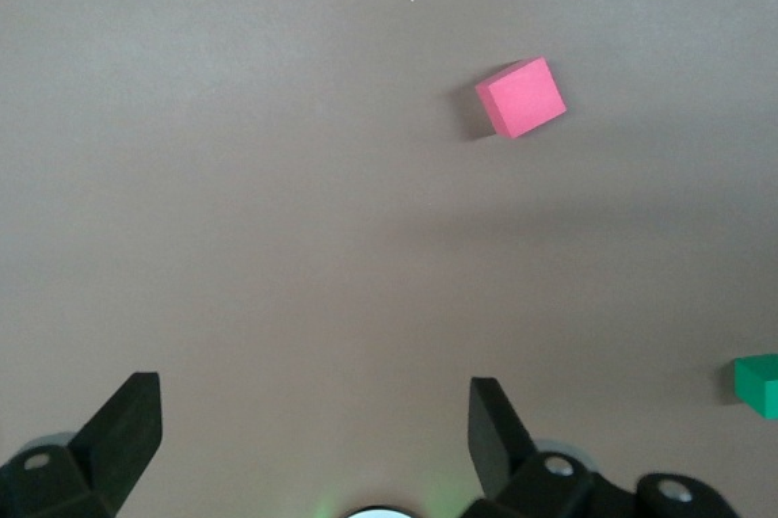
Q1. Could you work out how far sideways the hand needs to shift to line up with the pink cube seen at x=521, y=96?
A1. 18 centimeters right

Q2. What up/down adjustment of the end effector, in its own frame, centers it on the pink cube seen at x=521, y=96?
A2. 14 centimeters up

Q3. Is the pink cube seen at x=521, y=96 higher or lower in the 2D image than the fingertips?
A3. higher

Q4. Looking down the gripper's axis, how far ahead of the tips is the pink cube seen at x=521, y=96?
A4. 36 centimeters

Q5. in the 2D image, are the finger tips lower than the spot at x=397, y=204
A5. yes

